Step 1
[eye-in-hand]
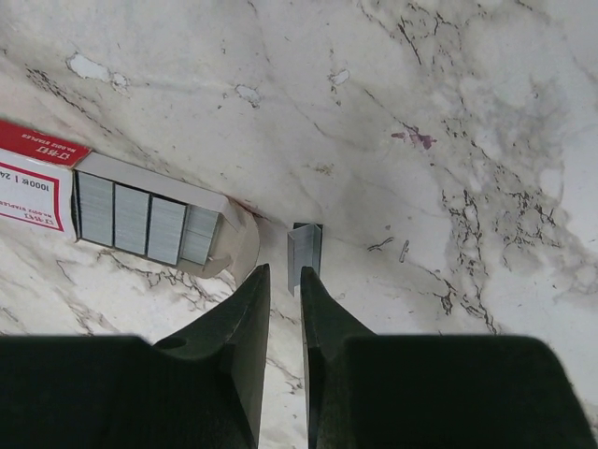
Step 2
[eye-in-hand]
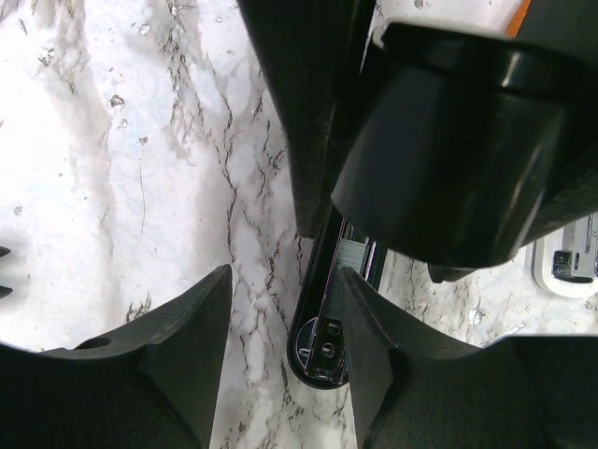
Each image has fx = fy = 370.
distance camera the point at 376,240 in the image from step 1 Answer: 0.155 m from the camera.
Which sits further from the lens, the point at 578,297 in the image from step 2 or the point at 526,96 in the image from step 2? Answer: The point at 578,297 in the image from step 2 sits farther back.
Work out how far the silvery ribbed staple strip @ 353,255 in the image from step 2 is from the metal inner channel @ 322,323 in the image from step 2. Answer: Best guess: 0.035 m.
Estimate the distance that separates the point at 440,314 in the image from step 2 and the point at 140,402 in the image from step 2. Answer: Roughly 0.152 m in a straight line.
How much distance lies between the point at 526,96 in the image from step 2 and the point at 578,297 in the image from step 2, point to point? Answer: They're about 0.175 m apart.
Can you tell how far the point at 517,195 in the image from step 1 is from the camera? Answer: Depth: 0.136 m.
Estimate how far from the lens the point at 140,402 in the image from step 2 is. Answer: I'd estimate 0.065 m.
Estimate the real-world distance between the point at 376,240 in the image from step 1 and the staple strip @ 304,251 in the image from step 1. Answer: About 0.030 m.
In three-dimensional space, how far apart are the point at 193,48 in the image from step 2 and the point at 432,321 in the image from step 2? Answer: Around 0.186 m.
